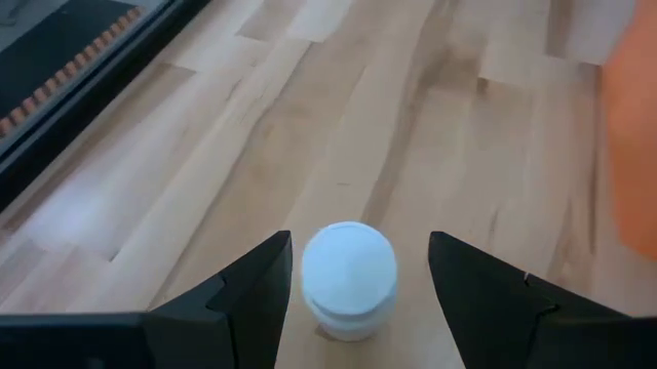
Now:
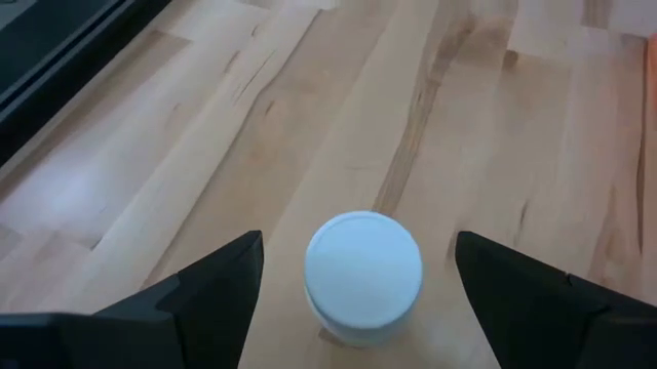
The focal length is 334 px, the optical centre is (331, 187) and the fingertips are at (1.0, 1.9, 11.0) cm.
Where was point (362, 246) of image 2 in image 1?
[348, 250]
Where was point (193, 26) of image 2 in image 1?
[198, 58]
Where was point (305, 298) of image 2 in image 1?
[302, 298]
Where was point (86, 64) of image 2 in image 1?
[98, 97]
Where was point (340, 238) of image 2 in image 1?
[330, 243]
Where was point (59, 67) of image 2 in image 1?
[73, 102]
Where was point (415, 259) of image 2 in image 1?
[390, 261]
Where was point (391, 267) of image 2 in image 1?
[371, 266]
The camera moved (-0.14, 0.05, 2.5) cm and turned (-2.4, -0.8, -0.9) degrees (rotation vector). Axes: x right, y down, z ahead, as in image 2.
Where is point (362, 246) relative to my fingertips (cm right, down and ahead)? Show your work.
Same point in image 1: (348, 250)
Lens distortion: small
With the camera's turn undone = (348, 250) rotated by (2.4, 0.8, 0.9) degrees = (352, 236)
Parallax in x = 352 − 362 = -10 px
Pixels from centre = 352 − 331 = 21 px
Depth = (focal length × move right − pixels from centre × move ahead) ÷ parallax = (334 × (-0.14) − 21 × 2.5) ÷ (-10) = (-46.76 − 52.5) ÷ (-10) = -99.26 ÷ (-10) = 9.9 cm
Right of the camera = (x − centre x) × depth ÷ focal length = (362 − 331) × 9.9 ÷ 334 = 0.9 cm
Down from the camera = (y − centre y) × depth ÷ focal length = (246 − 187) × 9.9 ÷ 334 = 1.7 cm
From the fingertips = (right, down, depth) − fingertips = (0.9, 1.7, 9.9) − (1.0, 1.9, 11.0) = (-0.1, -0.2, -1.1) cm
Between the fingers? yes
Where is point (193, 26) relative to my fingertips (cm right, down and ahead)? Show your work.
Same point in image 1: (198, 58)
Lens distortion: small, but the shift is too small to rely on once the turn is undone
Depth by eye ≈ 26.7 cm
Right of the camera ≈ -11.2 cm
Down from the camera ≈ -13.1 cm
From the fingertips = (right, down, depth) − fingertips = (-11.2, -13.1, 26.7) − (1.0, 1.9, 11.0) = (-12.2, -15.0, 15.7) cm
Between the fingers? no
